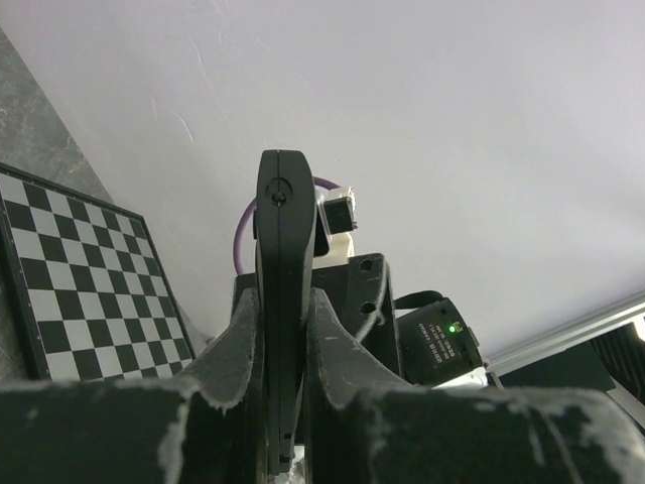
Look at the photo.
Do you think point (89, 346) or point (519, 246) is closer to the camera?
Point (89, 346).

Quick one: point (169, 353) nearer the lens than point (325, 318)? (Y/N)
N.

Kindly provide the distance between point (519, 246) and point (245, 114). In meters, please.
About 0.538 m.

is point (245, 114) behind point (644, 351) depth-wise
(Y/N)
N.

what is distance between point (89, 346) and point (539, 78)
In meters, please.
About 0.766 m.

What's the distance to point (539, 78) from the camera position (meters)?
About 0.724 m.

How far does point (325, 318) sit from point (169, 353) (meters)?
About 0.575 m.

